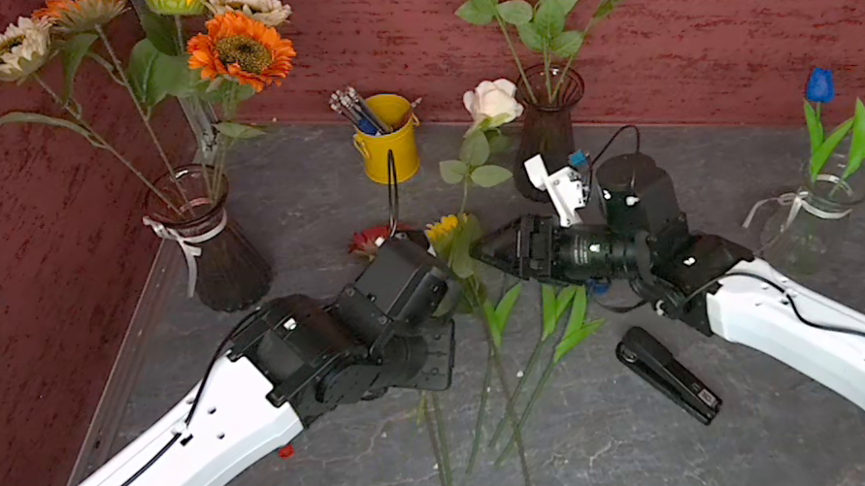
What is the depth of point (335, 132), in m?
1.235
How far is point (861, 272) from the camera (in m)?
1.057
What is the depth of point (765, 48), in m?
1.143
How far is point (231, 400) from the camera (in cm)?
46.3
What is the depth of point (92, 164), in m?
0.941
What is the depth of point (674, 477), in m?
0.861
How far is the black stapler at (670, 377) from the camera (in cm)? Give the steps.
True size ≈ 15.2 cm
Edges: (623, 337), (718, 417)
Size in the image = √((718 − 623)² + (417 − 337)²) = 124 px
Focal length ≈ 700 px
Depth = focal length × true size / size in the image = 700 × 15.2 / 124 = 85.8 cm
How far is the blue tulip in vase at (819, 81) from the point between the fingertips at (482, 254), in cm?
47.8
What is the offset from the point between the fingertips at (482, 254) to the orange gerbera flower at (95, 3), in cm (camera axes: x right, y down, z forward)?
-41.0, -27.0, -3.6
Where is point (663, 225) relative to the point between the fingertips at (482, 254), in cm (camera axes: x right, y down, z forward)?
17.2, -3.9, -13.5
